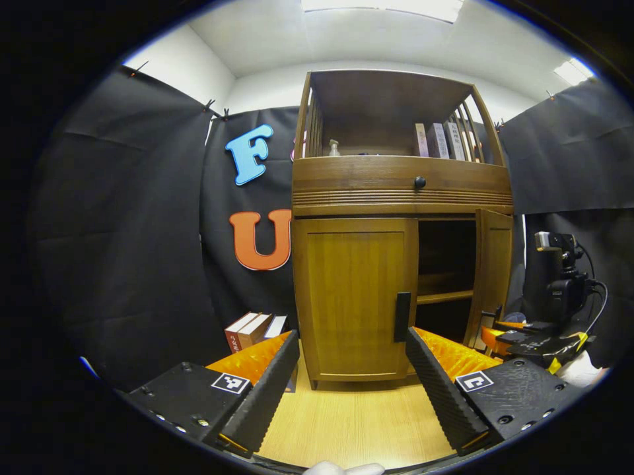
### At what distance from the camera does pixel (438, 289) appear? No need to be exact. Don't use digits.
forty-eight centimetres

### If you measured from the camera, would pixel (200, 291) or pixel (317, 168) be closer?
pixel (317, 168)

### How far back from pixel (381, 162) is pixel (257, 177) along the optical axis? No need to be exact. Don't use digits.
fifty-two centimetres

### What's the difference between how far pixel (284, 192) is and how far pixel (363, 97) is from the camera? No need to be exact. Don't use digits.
thirty-six centimetres

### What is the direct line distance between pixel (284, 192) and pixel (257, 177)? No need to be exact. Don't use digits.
sixteen centimetres

